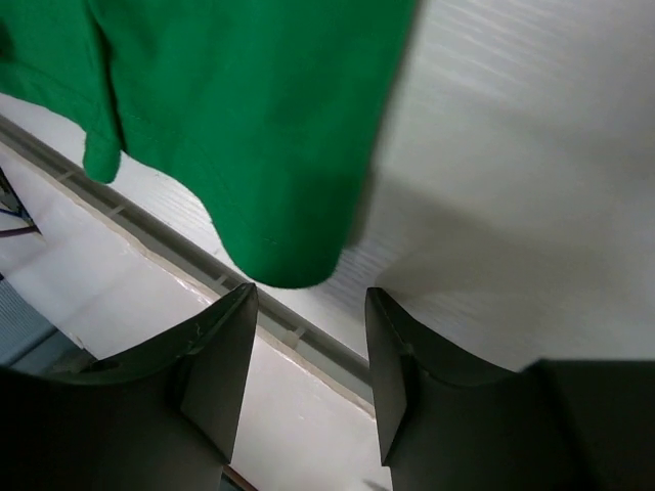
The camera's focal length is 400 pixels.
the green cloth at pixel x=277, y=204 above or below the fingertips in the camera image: above
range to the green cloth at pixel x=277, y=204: 5 inches
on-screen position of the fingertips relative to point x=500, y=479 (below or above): above
